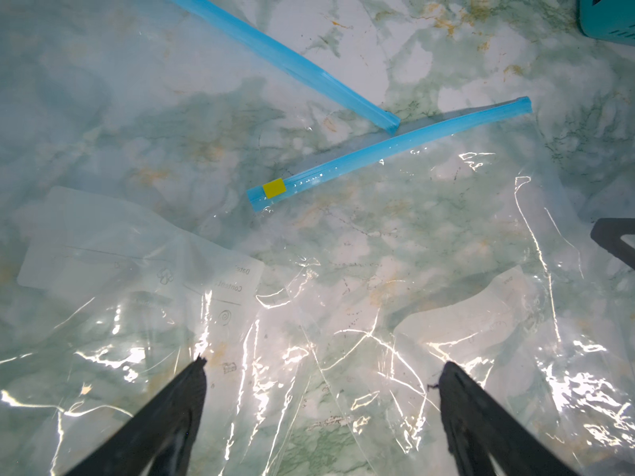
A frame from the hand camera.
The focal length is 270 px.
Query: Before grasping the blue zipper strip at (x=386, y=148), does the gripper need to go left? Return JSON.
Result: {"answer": false}
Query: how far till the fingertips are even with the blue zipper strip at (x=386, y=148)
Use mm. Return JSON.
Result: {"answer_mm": 155}
